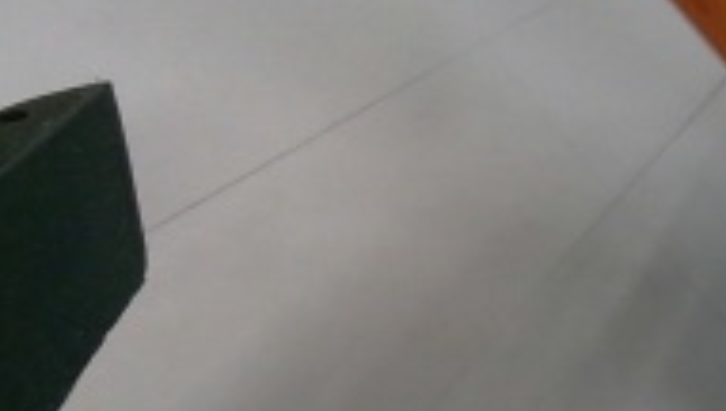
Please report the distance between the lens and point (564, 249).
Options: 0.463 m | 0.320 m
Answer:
0.320 m
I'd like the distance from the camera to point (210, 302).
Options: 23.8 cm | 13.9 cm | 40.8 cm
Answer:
23.8 cm
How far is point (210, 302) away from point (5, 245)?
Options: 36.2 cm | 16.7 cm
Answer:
16.7 cm
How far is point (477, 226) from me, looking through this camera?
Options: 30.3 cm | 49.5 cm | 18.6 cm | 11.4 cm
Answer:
30.3 cm
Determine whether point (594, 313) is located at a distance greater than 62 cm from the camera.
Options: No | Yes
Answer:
No
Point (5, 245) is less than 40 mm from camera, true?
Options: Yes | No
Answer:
No
